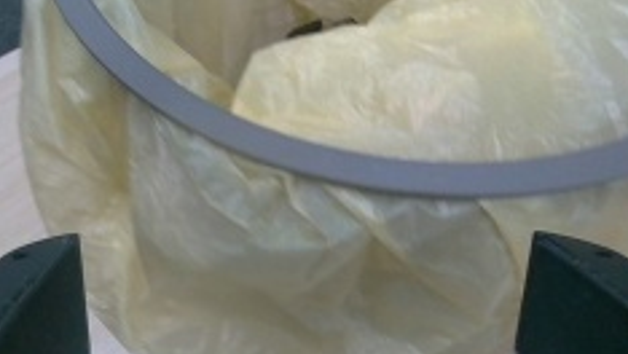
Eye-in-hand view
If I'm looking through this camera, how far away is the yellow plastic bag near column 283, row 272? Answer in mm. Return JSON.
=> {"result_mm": 126}
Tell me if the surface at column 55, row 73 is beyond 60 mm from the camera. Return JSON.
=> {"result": true}
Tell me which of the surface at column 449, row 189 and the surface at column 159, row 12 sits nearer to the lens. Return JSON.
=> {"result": "surface at column 449, row 189"}
